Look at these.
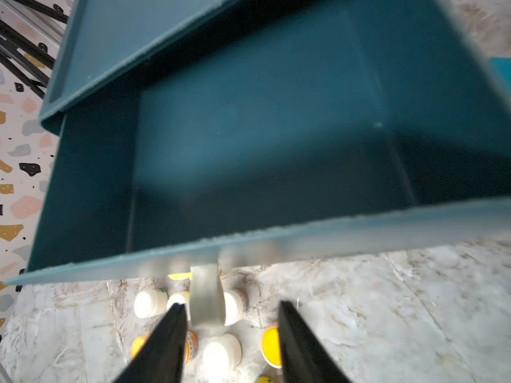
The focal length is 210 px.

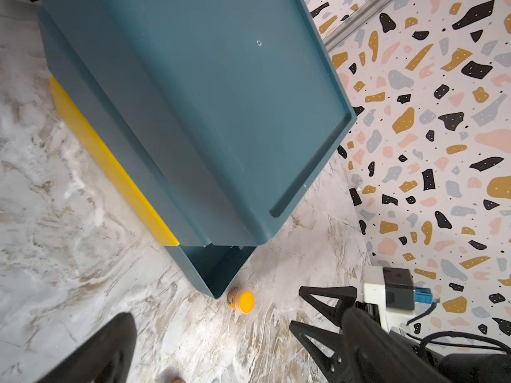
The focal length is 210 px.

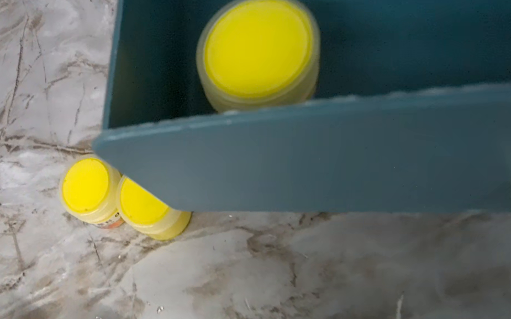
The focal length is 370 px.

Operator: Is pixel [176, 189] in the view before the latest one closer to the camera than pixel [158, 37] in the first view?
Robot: Nope
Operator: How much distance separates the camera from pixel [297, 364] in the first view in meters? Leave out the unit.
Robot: 0.072
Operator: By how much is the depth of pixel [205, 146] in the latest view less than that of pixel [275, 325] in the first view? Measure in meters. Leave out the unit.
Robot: 0.173
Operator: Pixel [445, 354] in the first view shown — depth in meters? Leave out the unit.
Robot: 0.200
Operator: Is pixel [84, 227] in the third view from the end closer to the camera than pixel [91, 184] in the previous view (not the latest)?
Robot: Yep
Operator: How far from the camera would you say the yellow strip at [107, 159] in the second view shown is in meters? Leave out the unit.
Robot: 0.222
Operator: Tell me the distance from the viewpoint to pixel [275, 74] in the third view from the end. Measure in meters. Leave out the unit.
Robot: 0.135
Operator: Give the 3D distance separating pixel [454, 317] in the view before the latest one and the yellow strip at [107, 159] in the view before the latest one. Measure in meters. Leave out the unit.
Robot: 0.912
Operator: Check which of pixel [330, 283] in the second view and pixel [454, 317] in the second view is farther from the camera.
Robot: pixel [454, 317] in the second view
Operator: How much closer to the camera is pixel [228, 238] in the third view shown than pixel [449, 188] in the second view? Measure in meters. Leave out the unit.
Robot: 0.376
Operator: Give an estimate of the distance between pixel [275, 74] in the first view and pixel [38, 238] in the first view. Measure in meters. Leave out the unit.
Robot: 0.160
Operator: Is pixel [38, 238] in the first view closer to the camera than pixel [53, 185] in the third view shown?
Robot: Yep
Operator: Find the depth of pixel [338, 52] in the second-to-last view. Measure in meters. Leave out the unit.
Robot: 0.654
